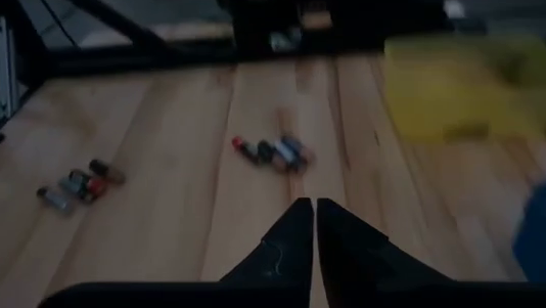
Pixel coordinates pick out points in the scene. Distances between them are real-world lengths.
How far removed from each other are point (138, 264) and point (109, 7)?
0.40 metres

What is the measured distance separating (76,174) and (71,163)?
1.73 inches

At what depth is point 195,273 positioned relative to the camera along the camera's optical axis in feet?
0.94

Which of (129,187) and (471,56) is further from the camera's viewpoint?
(471,56)

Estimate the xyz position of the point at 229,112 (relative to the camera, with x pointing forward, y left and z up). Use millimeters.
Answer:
(452, 59, 57)

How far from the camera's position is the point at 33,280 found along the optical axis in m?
0.30

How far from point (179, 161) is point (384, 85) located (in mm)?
297

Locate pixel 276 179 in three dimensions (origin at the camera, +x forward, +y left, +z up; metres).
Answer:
(0.356, -0.004, -0.028)

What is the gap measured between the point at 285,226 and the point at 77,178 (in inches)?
14.43

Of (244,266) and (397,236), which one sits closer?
(244,266)

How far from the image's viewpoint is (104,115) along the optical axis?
18.82 inches

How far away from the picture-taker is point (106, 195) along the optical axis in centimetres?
36.4

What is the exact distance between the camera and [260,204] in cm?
33.4

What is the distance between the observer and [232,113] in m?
0.45

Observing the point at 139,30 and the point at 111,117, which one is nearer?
the point at 111,117

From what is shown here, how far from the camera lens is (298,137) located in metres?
0.40

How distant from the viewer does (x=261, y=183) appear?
0.35 m
